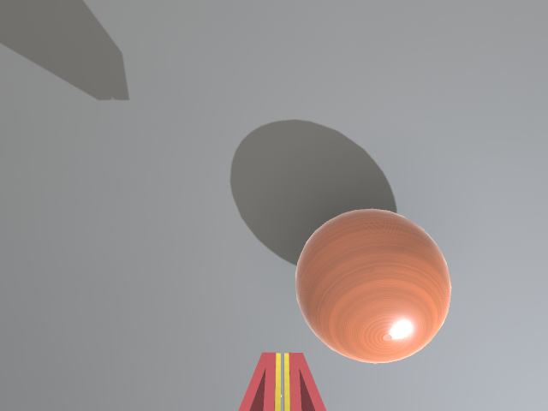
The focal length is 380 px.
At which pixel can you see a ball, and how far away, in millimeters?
[372, 285], 138 millimeters

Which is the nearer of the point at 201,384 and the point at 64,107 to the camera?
the point at 64,107

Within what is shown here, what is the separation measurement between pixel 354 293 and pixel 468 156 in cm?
9.2

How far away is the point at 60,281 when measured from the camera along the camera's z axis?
21.6cm

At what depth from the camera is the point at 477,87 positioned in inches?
6.52

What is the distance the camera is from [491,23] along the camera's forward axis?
0.155m

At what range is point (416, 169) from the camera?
0.182 m

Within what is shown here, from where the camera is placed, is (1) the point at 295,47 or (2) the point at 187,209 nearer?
(1) the point at 295,47

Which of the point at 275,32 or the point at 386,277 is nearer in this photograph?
the point at 386,277

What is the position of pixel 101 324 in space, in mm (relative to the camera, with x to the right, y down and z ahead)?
(-104, 72, 229)

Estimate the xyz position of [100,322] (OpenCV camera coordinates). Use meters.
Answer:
(-0.105, 0.070, 0.228)

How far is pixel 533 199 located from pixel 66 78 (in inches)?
8.96

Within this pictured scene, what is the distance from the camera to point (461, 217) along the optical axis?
192 millimetres

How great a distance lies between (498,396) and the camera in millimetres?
246

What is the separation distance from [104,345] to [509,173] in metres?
0.248

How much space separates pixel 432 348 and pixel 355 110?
0.509 feet

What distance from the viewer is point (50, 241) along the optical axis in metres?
0.205

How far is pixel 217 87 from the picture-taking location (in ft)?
0.553
